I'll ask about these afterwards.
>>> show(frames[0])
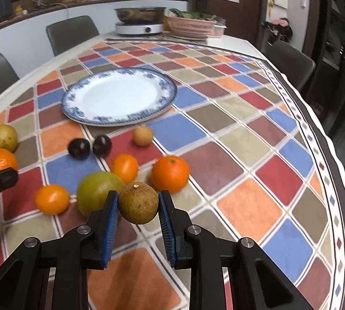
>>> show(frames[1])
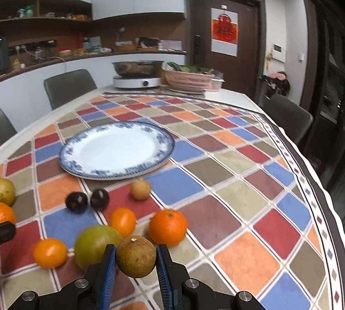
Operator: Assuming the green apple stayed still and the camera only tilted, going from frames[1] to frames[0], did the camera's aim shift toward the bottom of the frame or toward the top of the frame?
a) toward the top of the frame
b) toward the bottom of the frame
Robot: b
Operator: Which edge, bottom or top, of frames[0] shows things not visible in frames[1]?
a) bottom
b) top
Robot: a
